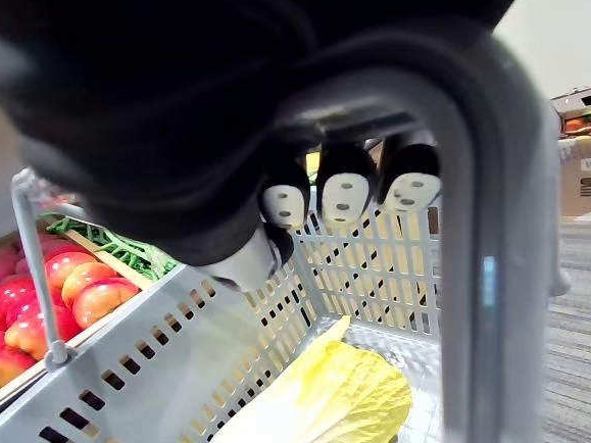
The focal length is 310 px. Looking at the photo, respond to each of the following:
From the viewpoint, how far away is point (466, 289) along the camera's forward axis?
2.33 inches

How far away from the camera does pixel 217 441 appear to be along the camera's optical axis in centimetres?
22.5

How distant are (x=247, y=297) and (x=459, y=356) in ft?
0.772

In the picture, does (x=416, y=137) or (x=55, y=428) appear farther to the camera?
(x=55, y=428)

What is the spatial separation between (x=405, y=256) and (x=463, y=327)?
0.227m

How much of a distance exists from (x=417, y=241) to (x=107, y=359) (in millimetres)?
252

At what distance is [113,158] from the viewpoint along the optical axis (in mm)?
55

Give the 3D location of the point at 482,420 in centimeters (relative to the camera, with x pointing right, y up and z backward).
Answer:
(3.7, -4.0, -6.1)

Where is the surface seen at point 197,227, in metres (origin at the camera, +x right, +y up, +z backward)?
(-0.024, -0.001, -0.075)

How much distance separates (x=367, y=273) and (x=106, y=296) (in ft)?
0.978

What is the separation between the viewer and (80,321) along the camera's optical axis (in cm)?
34.1

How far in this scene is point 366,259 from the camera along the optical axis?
0.984 ft

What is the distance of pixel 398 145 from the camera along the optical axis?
0.088 metres

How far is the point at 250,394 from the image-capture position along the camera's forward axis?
28.3 centimetres

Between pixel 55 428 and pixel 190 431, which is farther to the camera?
pixel 190 431

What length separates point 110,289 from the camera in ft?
1.163

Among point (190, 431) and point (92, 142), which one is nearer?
point (92, 142)

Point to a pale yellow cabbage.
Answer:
[319,410]
